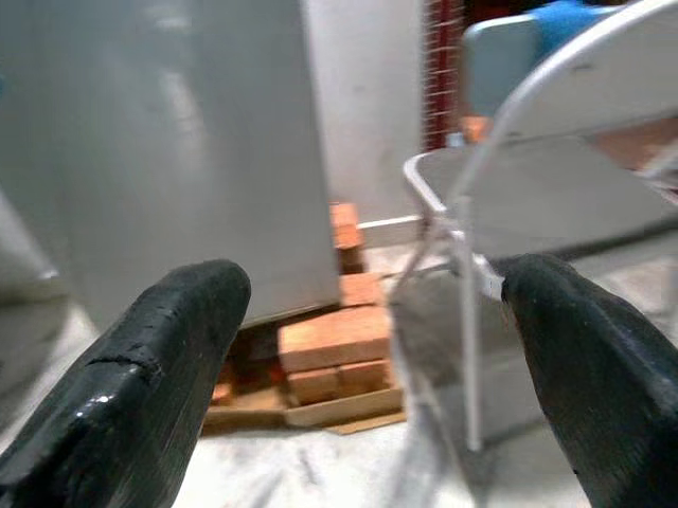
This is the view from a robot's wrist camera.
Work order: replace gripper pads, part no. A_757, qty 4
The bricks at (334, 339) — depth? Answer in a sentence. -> It's roughly 78.8 cm from the lens.
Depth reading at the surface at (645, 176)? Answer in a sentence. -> I'd say 75.6 cm.
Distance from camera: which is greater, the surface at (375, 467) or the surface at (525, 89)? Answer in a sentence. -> It's the surface at (375, 467).
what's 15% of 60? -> 9
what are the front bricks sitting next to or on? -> The front bricks are sitting on a piece of cardboard, next to the large grey panel.
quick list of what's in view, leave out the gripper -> bricks, cardboard, folding chair, large grey panel, wall
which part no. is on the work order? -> A_757
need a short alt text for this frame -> Gripper view of bricks near a folding chair
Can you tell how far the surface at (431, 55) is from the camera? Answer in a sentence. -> It's about 93.7 cm away.
